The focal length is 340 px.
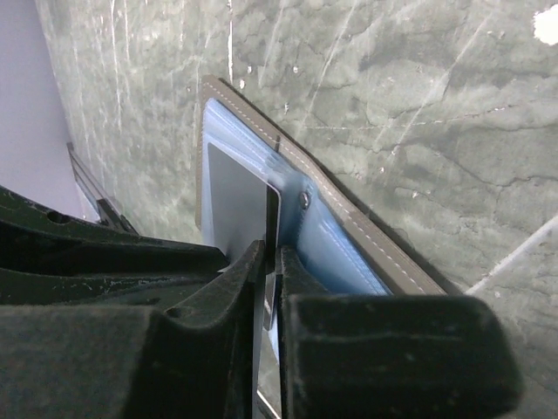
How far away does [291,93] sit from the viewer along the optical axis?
0.127 meters

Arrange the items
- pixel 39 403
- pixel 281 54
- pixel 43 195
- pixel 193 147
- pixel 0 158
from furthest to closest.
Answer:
pixel 43 195, pixel 0 158, pixel 193 147, pixel 281 54, pixel 39 403

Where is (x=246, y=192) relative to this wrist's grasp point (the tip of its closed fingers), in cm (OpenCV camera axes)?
(-1.4, -2.3, 0.3)

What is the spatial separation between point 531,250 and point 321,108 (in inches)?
2.91

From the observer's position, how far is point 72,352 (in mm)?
31

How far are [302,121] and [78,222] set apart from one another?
11.5 centimetres

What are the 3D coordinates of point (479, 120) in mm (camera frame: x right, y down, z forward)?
(46, -20, 80)

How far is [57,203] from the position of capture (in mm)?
626

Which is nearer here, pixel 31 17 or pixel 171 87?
pixel 171 87

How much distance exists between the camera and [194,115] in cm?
19.3

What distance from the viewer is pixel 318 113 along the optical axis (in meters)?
0.119

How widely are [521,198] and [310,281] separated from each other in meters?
0.056

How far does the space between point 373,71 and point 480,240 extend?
0.180 feet

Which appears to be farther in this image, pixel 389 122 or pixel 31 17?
pixel 31 17

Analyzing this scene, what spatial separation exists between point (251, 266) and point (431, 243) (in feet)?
0.180

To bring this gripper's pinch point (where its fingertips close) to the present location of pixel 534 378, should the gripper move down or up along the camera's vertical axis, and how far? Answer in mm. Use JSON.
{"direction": "down", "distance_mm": 27}

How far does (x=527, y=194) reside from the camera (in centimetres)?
7.7

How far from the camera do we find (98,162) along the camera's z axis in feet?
1.466

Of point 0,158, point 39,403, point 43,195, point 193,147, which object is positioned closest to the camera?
point 39,403

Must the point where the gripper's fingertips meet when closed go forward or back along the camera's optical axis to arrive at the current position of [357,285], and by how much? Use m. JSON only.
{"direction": "back", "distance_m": 0.032}

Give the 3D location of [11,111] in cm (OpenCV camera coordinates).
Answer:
(-42.0, -14.7, 52.0)

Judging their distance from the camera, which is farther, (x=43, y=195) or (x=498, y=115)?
(x=43, y=195)

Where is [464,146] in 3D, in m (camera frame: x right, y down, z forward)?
(0.044, -0.015, 0.085)

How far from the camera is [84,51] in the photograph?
34.3cm

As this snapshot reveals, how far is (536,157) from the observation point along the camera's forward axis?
0.074m

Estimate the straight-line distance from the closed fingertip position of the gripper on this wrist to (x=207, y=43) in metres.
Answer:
0.101

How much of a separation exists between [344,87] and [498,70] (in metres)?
0.044
